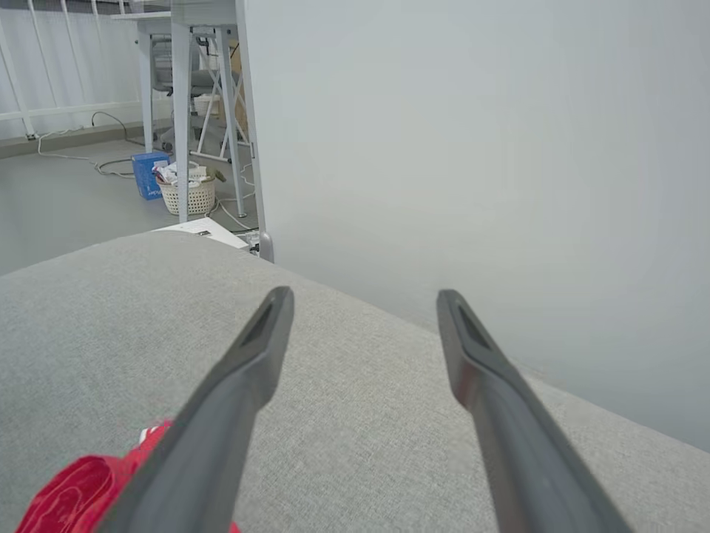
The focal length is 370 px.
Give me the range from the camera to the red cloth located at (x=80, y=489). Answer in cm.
19.7
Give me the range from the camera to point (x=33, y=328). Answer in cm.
38.7
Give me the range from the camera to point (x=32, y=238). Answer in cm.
144.5
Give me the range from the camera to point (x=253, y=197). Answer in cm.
182.8
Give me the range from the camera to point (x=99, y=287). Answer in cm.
46.1
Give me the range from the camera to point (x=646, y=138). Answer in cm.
37.1
